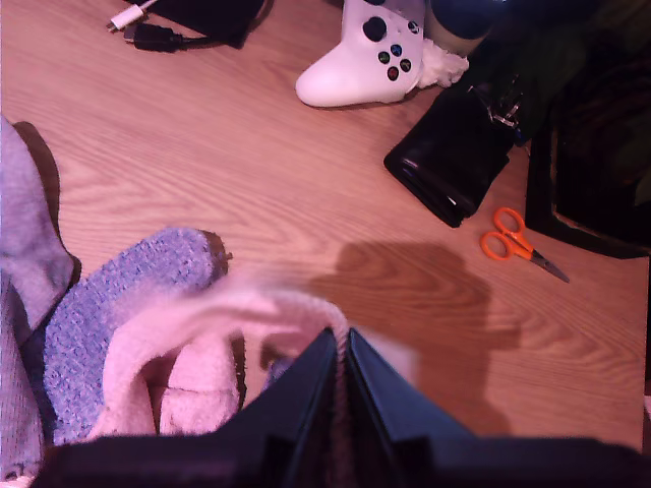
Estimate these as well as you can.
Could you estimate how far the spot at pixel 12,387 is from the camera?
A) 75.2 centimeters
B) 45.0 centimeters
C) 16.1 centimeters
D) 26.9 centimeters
D)
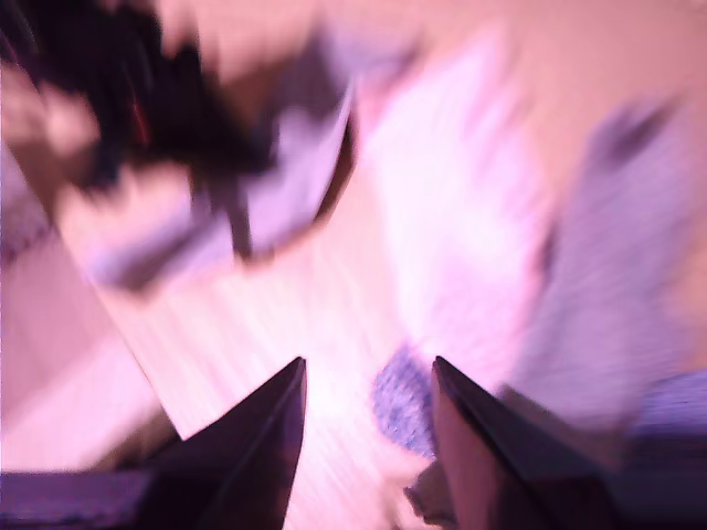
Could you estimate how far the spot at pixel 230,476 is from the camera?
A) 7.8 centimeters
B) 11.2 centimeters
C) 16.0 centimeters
A)
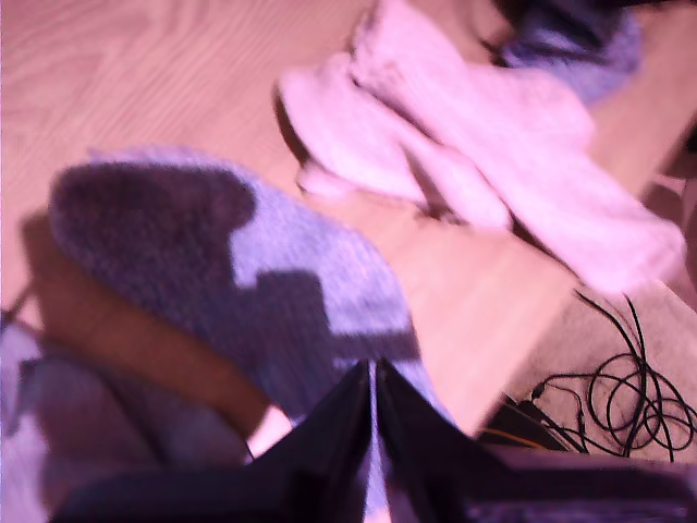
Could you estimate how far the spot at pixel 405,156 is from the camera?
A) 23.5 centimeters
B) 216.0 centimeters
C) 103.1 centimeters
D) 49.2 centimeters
A)
